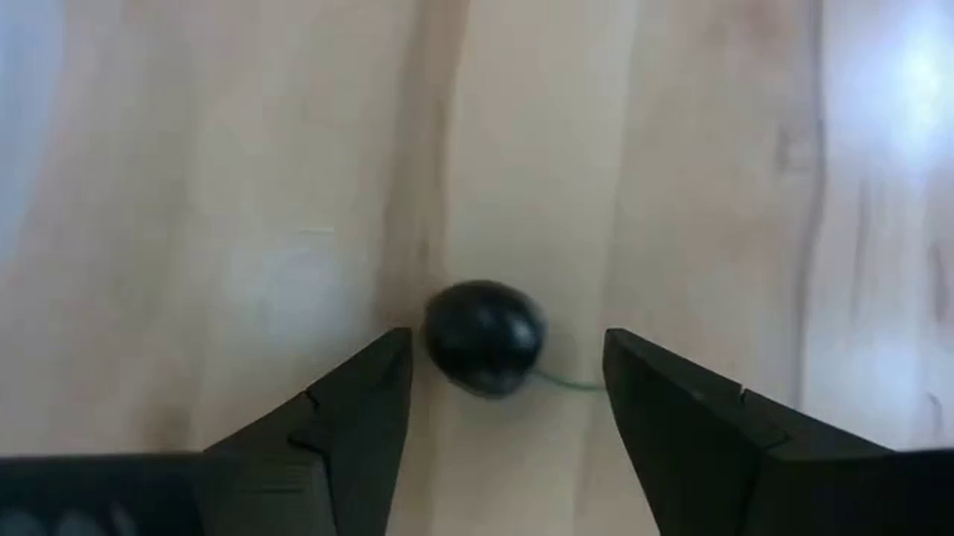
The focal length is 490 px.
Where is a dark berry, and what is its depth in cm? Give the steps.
Pixel: (483, 335)
Opposite edges: (463, 388), (543, 323)
Size in the image = √((543 − 463)² + (388 − 323)²) = 103 px
True size ≈ 2.3 cm
Depth = focal length × true size / size in the image = 490 × 2.3 / 103 = 10.9 cm
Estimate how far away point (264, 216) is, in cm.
11.2
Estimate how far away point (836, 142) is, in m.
0.14
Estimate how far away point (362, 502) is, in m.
0.07
